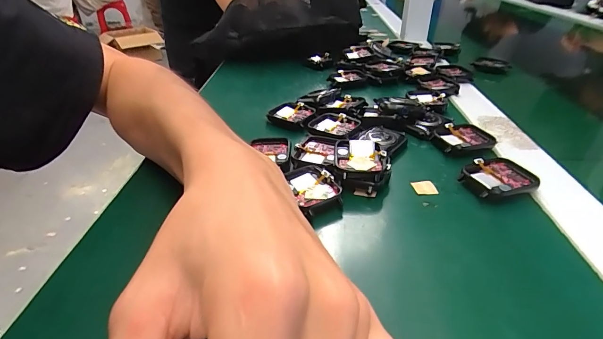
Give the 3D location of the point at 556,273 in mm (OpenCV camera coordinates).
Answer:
(135, 55, 183)

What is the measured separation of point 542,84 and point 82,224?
185.5 centimetres

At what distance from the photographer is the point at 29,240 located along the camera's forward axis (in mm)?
1267

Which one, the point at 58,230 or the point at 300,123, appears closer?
the point at 300,123

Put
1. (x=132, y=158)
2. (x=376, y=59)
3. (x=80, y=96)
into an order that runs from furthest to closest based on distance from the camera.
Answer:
(x=132, y=158) → (x=376, y=59) → (x=80, y=96)

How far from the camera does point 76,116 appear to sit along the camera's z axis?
0.966ft

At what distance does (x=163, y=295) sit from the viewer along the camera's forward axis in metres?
0.11

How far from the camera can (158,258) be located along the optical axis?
0.12 m

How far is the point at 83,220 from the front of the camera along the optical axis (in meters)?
1.39

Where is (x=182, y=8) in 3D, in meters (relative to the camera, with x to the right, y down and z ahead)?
(-0.317, -0.431, 0.921)

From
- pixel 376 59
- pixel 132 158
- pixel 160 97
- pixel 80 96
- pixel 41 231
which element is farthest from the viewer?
pixel 132 158

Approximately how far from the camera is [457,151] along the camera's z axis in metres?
0.28

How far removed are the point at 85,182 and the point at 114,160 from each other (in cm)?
23.1

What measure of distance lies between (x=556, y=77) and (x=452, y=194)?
1.34 m

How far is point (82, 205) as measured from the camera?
146.7 centimetres

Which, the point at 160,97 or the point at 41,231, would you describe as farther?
the point at 41,231

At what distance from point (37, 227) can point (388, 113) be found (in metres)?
1.52

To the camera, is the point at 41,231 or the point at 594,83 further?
the point at 41,231

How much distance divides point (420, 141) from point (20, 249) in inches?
57.03

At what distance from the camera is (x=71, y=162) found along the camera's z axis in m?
1.77

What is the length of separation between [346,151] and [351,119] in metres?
0.08

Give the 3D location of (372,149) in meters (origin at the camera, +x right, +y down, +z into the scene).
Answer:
(0.053, -0.015, 0.257)

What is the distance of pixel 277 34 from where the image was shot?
49.3 centimetres
